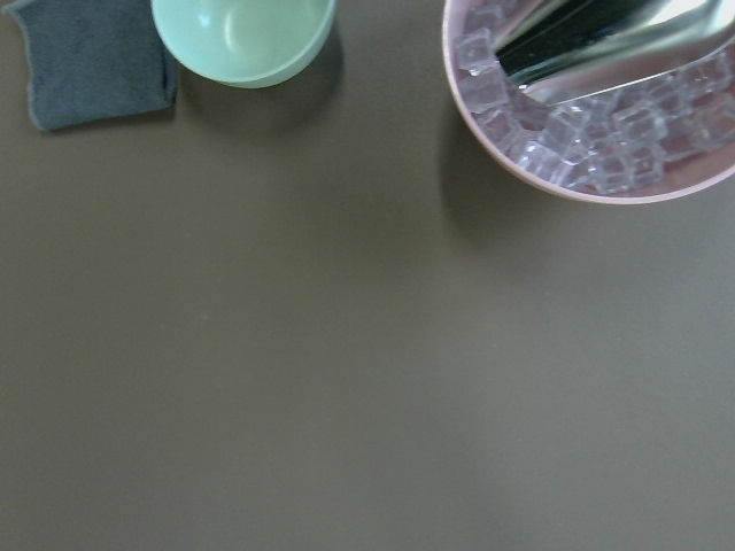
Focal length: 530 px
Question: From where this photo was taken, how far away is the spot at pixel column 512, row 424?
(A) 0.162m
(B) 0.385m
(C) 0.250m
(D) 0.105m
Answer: (B) 0.385m

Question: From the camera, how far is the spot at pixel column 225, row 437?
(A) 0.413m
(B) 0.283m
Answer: (A) 0.413m

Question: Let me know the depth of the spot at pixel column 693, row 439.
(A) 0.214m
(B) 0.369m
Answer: (B) 0.369m

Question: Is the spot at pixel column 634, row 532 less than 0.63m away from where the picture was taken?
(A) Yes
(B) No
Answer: (A) Yes

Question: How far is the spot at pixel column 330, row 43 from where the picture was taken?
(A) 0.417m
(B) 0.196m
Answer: (A) 0.417m

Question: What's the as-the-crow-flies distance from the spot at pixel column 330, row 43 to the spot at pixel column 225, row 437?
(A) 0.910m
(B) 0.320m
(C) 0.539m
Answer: (B) 0.320m

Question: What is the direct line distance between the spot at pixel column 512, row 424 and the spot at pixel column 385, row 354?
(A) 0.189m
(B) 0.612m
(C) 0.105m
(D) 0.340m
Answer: (C) 0.105m

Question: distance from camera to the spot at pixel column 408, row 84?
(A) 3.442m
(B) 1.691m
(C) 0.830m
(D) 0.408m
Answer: (D) 0.408m

